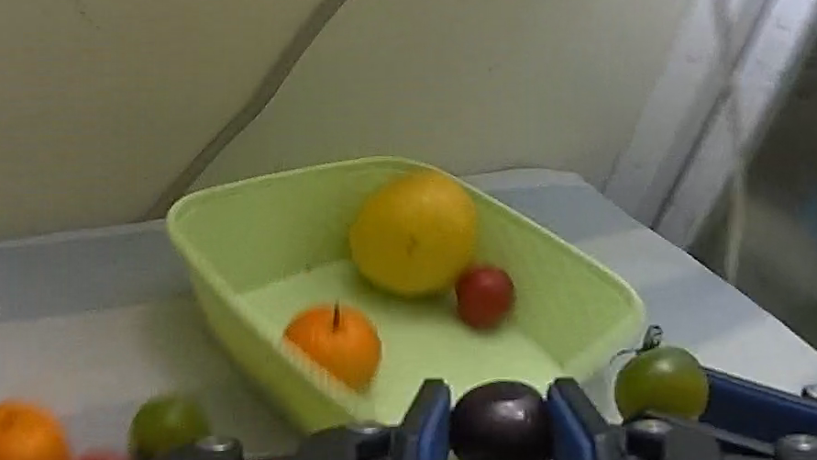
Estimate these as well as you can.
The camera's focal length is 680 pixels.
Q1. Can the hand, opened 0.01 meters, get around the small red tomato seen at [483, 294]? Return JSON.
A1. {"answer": false}

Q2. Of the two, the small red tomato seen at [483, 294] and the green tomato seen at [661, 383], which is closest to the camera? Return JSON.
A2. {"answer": "green tomato"}

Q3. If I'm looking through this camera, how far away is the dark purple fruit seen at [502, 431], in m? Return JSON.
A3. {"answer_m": 0.138}

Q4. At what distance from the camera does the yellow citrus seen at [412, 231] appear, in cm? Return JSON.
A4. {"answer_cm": 30.8}

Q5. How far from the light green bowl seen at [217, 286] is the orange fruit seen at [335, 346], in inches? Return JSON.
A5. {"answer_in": 2.0}

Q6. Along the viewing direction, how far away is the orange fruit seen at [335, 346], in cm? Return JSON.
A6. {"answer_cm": 24.7}

